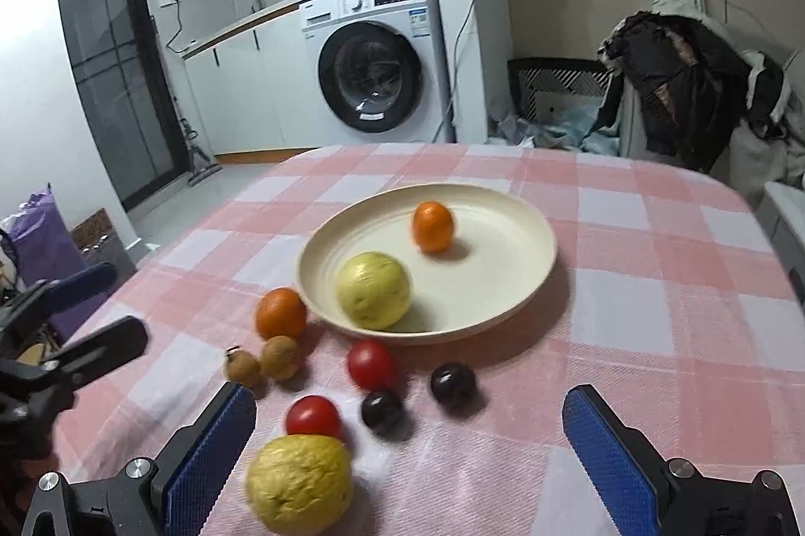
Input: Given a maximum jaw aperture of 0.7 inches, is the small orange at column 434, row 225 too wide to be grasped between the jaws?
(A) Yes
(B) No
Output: A
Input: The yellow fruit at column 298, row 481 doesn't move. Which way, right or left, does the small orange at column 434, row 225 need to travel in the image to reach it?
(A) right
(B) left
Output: B
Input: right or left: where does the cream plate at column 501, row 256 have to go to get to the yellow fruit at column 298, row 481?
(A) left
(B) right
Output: A
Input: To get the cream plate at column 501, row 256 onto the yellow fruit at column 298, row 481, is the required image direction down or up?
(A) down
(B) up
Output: A
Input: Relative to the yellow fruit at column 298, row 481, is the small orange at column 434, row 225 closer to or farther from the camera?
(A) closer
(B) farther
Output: B
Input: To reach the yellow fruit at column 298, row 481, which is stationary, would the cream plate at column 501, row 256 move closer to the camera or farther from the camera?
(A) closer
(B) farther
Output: A
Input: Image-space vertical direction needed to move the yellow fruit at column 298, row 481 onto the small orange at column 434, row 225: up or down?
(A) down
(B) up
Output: B
